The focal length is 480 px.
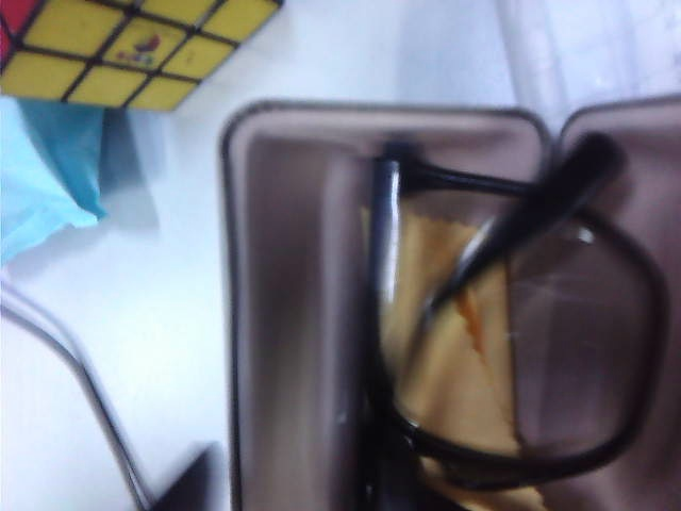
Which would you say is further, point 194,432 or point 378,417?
point 194,432

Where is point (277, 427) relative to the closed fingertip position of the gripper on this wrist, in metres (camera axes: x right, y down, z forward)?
(-0.015, 0.022, 0.069)

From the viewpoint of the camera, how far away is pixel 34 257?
0.730ft

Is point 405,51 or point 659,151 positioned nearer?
point 659,151

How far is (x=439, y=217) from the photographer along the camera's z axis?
11.9cm

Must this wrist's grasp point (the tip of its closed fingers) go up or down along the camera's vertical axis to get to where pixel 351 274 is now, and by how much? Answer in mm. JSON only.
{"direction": "up", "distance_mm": 31}

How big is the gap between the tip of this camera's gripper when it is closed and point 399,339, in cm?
4.0

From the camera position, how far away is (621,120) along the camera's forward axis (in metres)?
0.097

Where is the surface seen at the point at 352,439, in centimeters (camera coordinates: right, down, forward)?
(0.2, 5.7, 14.8)

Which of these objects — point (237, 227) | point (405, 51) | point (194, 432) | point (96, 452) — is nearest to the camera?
point (405, 51)

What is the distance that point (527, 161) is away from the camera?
4.29 inches

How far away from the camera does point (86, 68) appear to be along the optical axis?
0.405 feet

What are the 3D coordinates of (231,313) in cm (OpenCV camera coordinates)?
(-4.0, 2.1, 16.7)

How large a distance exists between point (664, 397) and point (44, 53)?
15.6 cm

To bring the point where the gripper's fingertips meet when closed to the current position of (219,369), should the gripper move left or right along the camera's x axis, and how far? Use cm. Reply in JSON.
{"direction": "left", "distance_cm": 3.6}

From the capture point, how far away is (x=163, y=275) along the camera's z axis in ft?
0.591

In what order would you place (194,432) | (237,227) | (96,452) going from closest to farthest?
(237,227)
(194,432)
(96,452)

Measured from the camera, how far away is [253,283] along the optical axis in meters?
0.160

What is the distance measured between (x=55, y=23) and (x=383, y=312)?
101 mm

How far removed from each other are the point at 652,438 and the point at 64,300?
222 millimetres

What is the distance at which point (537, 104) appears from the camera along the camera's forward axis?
0.352ft

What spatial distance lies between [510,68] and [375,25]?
0.122ft

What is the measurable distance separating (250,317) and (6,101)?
0.098 meters

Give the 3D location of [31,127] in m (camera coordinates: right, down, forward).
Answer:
(-0.094, -0.038, 0.145)

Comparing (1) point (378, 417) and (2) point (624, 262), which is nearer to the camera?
(2) point (624, 262)

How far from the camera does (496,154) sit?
11.2cm

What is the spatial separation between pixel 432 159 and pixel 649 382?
0.225ft
